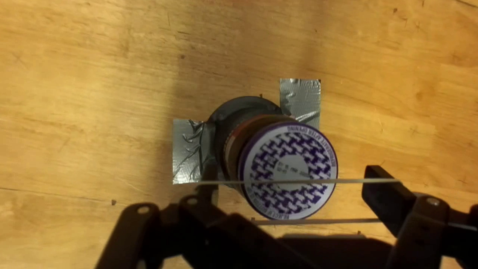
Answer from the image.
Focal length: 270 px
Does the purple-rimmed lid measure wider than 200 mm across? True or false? False
